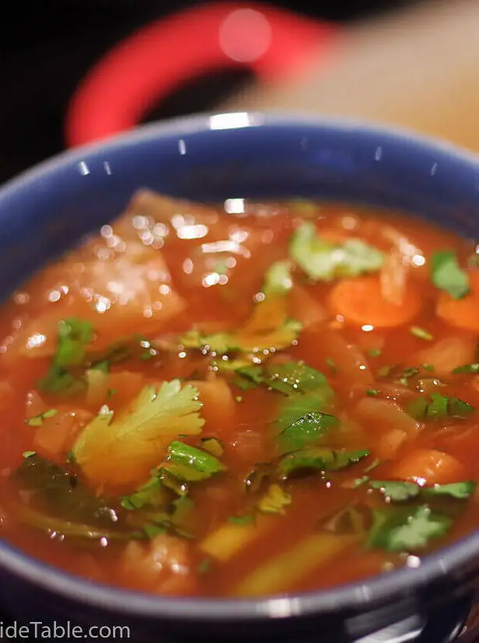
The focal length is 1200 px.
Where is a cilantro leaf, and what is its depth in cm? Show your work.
Pixel: (136, 434)
Edge pixels: (83, 470), (197, 393)
Size in pixels = sqrt((197 - 83)^2 + (470 - 393)^2) = 138 px
True size ≈ 2.8 cm
Distance from the camera = focal length * true size / size in pixels = 1200 * 2.8 / 138 = 24.3 cm
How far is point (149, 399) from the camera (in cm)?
25.3
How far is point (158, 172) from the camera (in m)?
0.306
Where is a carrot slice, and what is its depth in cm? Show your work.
Pixel: (371, 303)
Edge pixels: (329, 296), (419, 310)
Size in pixels = sqrt((419 - 329)^2 + (310 - 296)^2) = 91 px
True size ≈ 2.1 cm
Distance from the camera = focal length * true size / size in pixels = 1200 * 2.1 / 91 = 27.7 cm
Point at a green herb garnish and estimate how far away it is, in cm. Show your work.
Pixel: (332, 255)
Edge pixels: (290, 246), (382, 265)
Size in pixels = sqrt((382 - 290)^2 + (265 - 246)^2) = 94 px
True size ≈ 2.3 cm
Distance from the camera = focal length * true size / size in pixels = 1200 * 2.3 / 94 = 29.4 cm
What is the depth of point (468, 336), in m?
0.273
